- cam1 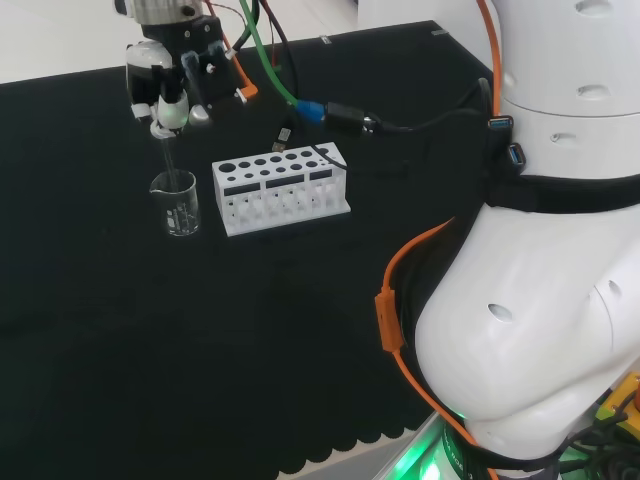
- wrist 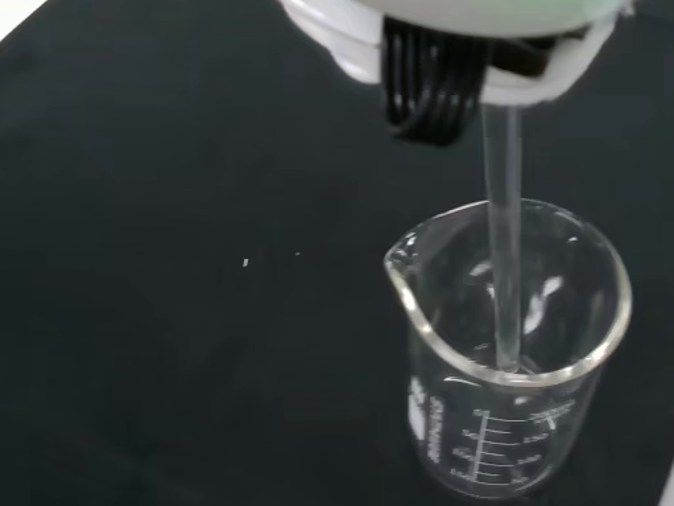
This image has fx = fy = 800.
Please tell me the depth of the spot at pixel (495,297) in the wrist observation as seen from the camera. It's 11.0 inches away.
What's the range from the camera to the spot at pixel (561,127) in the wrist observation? Roughly 16.2 inches from the viewpoint.
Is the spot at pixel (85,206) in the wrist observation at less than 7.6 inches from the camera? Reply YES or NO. NO
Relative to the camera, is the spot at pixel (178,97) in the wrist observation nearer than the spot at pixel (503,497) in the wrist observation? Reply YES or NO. NO
